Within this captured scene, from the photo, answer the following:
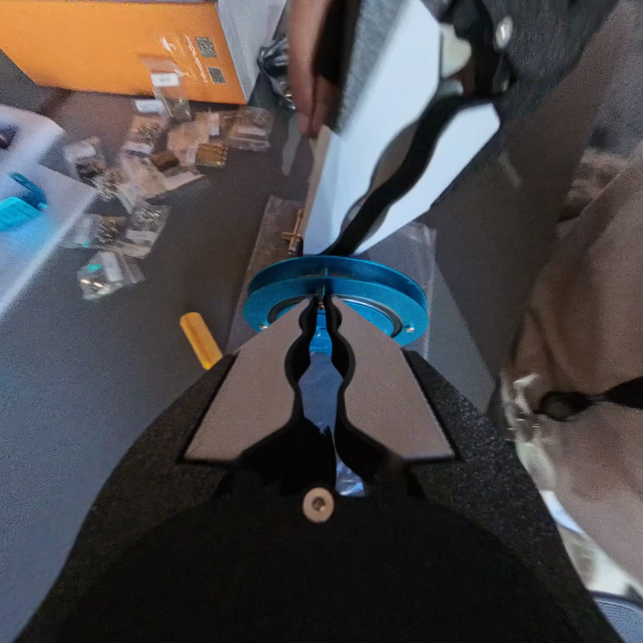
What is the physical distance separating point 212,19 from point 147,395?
0.340m

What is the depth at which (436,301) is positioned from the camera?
252 millimetres

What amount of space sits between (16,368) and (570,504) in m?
0.552

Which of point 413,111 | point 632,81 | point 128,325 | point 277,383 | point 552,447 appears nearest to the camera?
point 277,383

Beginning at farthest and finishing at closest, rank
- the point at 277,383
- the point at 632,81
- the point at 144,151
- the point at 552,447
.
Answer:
1. the point at 632,81
2. the point at 144,151
3. the point at 552,447
4. the point at 277,383

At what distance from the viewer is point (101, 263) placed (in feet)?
0.897

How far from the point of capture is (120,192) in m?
0.295

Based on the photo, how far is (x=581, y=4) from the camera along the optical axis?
9.3 centimetres

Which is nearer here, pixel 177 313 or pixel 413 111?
pixel 413 111

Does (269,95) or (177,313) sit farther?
(269,95)

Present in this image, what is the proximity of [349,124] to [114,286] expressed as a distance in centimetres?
27.0

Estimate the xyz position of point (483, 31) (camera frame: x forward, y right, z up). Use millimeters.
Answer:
(97, 56, 100)

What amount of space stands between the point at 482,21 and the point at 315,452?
0.245 meters

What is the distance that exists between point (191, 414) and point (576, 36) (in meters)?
0.178

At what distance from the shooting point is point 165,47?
284 millimetres

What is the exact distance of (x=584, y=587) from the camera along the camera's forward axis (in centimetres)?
4.5

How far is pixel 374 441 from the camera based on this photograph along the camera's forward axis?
0.067m

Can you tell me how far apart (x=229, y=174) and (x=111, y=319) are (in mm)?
188

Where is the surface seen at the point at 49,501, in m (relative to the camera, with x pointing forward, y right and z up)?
(0.220, -0.214, -0.142)

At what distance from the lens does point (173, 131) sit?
0.321 metres

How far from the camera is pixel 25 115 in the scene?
1.052 feet

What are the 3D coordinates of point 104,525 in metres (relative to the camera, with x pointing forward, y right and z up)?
(0.052, -0.040, -0.038)

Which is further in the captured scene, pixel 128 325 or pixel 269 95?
pixel 269 95
